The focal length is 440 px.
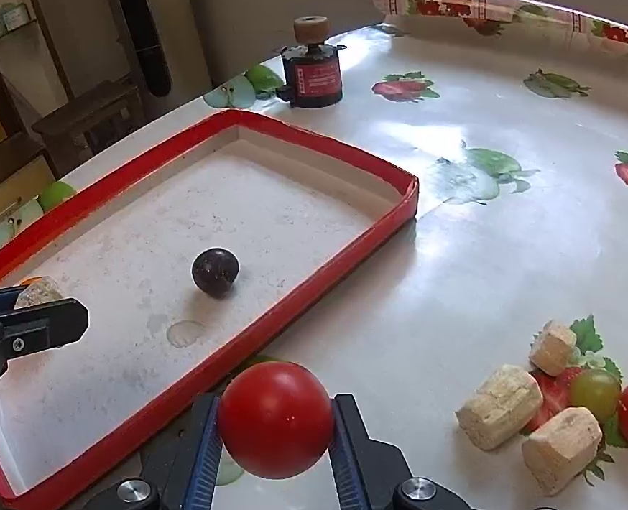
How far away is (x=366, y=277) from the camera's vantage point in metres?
0.261

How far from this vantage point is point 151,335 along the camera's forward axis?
0.240 m

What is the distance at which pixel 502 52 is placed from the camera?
1.730 feet

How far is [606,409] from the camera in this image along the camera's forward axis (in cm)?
16.5

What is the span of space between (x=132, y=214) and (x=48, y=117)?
57.90 inches

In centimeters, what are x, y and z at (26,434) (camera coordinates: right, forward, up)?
(-16.0, 19.4, -9.8)

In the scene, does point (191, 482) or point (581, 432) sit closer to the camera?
point (191, 482)

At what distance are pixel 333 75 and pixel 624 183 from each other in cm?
29.4

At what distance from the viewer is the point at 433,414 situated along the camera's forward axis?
0.636 ft

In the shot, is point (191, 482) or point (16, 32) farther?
point (16, 32)

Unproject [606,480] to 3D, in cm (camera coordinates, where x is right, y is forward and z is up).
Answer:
(14.2, 15.4, -10.0)

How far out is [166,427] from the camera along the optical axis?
0.198m

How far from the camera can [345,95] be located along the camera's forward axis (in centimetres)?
45.5

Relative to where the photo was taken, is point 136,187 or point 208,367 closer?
point 208,367

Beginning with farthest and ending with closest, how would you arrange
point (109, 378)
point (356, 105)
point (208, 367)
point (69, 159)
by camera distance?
1. point (69, 159)
2. point (356, 105)
3. point (109, 378)
4. point (208, 367)

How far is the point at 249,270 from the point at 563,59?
1.697 ft

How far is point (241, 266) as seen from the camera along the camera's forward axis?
274mm

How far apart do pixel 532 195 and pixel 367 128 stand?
16.1 centimetres

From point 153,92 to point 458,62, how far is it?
1732mm

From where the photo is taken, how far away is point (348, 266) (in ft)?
0.819

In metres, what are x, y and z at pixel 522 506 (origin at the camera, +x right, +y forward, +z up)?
(0.095, 0.155, -0.106)

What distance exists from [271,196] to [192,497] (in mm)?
269

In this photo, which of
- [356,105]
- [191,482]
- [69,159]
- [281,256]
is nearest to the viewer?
[191,482]
